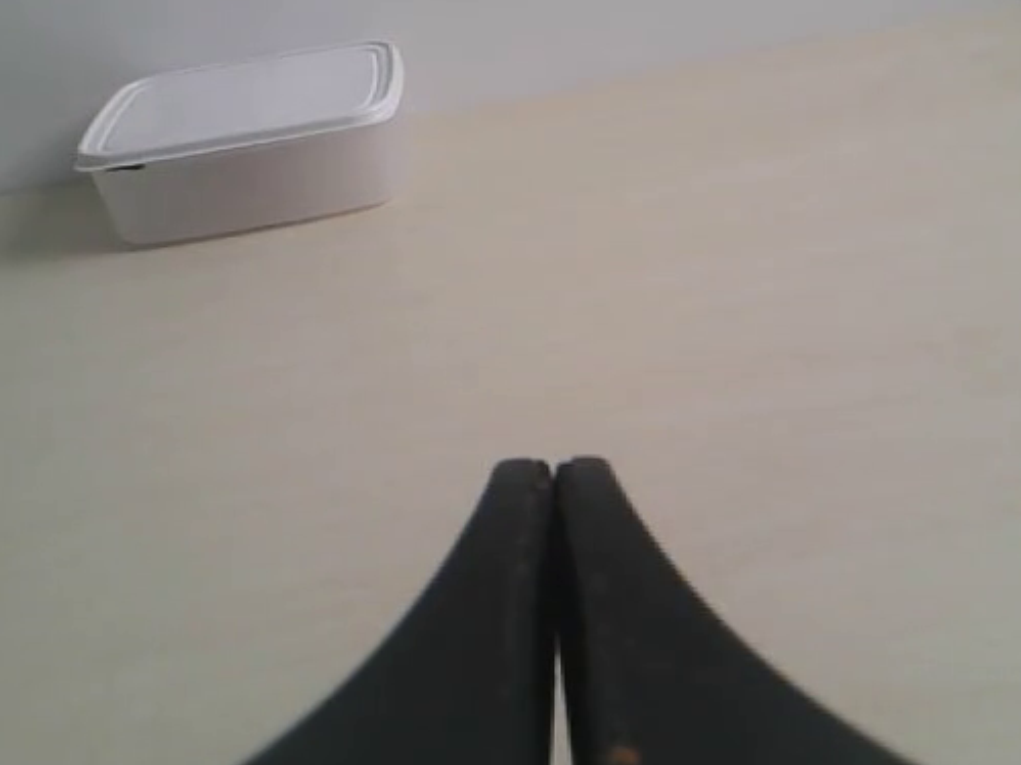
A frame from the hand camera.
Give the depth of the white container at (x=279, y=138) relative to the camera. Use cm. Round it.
Depth: 59 cm.
